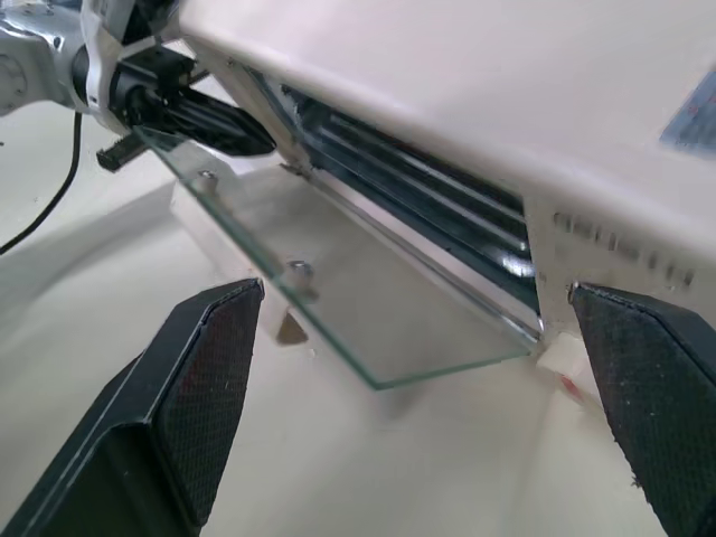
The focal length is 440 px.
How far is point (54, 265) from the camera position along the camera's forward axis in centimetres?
37.5

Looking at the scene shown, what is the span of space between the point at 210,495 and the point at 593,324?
8.2 cm

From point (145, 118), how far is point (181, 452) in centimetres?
28.5

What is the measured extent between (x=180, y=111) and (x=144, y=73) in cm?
3.0

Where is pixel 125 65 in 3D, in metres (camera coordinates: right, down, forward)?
(-0.145, -0.129, 0.279)

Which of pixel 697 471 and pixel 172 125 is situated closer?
pixel 697 471

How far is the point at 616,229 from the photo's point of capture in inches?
4.25

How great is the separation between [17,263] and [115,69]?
0.704 ft

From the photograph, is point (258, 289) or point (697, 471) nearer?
point (697, 471)

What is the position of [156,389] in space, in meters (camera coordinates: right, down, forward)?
(-0.027, 0.017, 0.061)

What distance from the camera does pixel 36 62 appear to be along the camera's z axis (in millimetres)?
296

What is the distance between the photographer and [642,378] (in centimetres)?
7.6

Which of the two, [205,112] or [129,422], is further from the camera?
[205,112]

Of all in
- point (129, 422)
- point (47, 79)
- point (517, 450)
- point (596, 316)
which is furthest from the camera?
point (47, 79)

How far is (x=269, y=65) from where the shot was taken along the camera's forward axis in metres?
0.183

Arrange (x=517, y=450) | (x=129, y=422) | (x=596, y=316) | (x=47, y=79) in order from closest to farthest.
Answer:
1. (x=129, y=422)
2. (x=596, y=316)
3. (x=517, y=450)
4. (x=47, y=79)

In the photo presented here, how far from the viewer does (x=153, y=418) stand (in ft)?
0.189

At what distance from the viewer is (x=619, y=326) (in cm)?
8.3

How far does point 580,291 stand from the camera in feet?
0.325

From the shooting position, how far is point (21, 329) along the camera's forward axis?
0.330 m

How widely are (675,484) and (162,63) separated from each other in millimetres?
322

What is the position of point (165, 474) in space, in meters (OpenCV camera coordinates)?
(-0.026, 0.029, 0.061)

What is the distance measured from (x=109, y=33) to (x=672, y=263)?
12.47 inches
